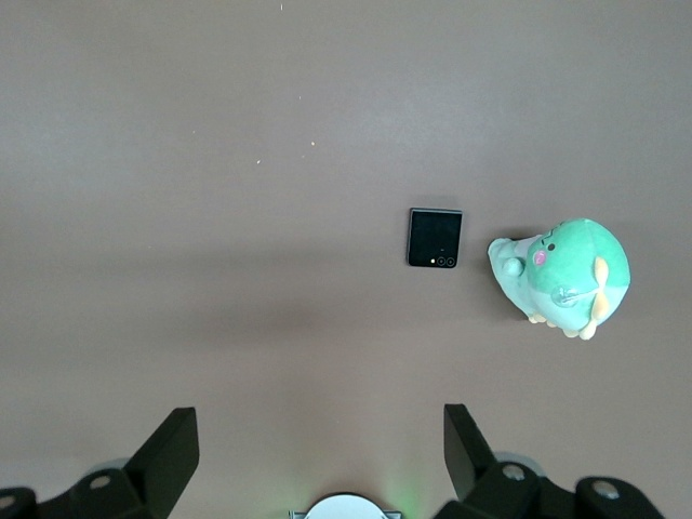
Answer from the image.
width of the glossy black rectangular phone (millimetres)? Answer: 73
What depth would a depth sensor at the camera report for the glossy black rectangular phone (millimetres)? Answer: 596
